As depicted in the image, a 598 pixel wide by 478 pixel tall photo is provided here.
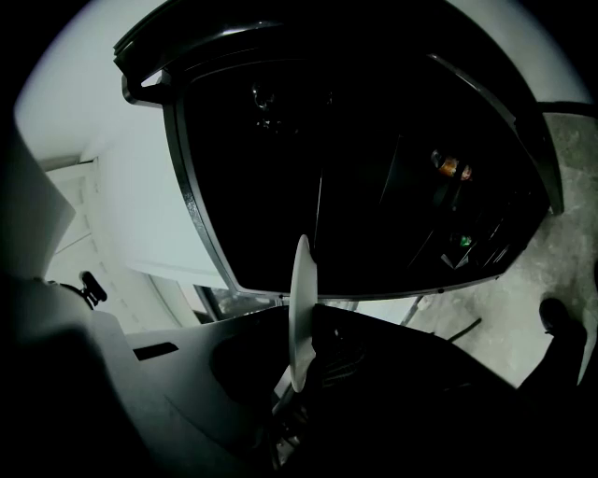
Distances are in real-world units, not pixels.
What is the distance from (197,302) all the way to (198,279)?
2.391 feet

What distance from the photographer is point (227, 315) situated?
125.0cm

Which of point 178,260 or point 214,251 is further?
point 178,260

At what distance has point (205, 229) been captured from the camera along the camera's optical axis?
0.163 m

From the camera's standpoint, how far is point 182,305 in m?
1.124

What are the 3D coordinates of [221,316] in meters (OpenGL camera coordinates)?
(-0.869, -0.850, -1.264)

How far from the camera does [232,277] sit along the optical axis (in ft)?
0.739

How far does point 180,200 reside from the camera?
46.2cm

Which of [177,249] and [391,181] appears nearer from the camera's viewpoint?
[391,181]

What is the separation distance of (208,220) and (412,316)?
129.7 cm

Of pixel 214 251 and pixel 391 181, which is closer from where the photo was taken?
pixel 214 251

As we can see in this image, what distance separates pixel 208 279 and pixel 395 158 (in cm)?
96.1

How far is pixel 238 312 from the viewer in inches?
48.25

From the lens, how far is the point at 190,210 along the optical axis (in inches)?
5.76

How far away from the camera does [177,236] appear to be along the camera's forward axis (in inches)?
21.99

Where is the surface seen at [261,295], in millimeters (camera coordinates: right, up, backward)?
(-82, -113, -256)

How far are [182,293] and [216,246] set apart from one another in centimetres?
145.7

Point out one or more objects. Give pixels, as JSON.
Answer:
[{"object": "plate", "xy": [302, 307]}]
